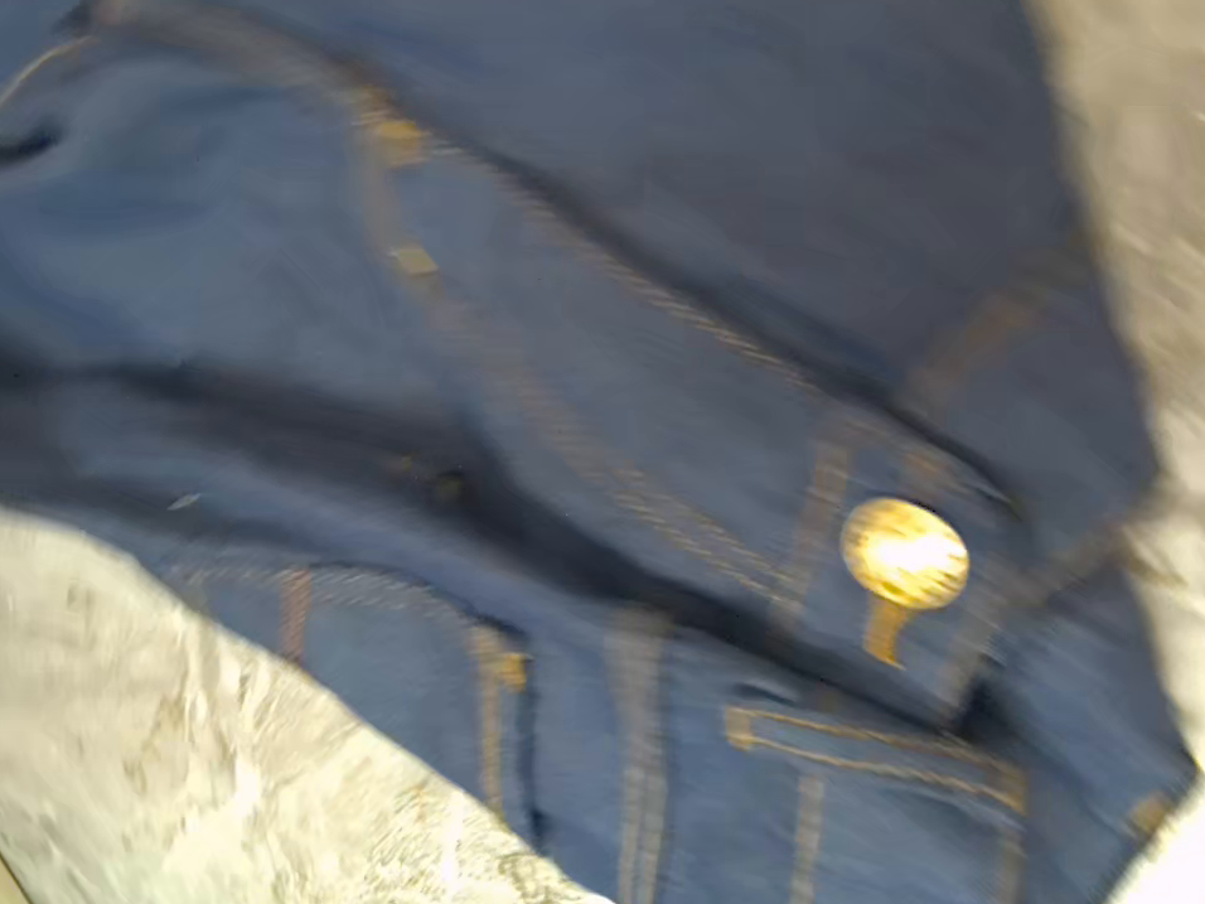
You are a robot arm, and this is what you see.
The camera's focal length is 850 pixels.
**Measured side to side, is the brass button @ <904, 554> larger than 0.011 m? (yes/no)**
Yes

